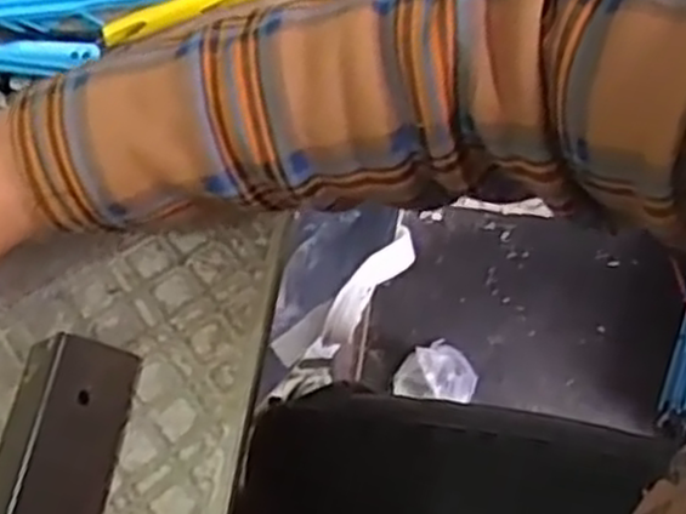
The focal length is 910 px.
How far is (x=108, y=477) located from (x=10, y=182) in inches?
4.92

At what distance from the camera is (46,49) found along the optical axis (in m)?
0.454

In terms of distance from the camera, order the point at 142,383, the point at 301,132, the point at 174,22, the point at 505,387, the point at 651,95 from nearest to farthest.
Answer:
the point at 651,95, the point at 301,132, the point at 142,383, the point at 174,22, the point at 505,387

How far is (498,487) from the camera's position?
0.531 metres

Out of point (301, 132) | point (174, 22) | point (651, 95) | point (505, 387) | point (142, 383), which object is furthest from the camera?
point (505, 387)

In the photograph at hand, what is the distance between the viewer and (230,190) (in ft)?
1.130

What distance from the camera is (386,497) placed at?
0.549m

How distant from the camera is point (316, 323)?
0.815 meters

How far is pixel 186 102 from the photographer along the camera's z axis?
1.082ft

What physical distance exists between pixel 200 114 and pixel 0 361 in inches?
6.06

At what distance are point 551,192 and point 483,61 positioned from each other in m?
0.055

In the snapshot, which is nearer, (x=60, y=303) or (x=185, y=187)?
(x=185, y=187)

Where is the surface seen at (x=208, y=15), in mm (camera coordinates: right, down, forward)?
(-72, -129, 478)

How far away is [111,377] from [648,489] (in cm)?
29.6

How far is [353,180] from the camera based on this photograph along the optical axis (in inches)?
13.49

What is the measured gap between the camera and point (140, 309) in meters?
0.408

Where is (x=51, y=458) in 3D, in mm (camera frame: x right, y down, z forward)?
(-114, 79, 364)

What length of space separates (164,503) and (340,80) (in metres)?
0.181

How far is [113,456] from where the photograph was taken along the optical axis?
379 mm

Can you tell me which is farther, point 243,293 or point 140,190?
point 243,293

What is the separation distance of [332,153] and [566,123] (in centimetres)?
8.5

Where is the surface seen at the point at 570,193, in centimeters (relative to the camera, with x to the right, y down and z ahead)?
(8.4, -2.4, 33.3)

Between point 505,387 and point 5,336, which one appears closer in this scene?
point 5,336
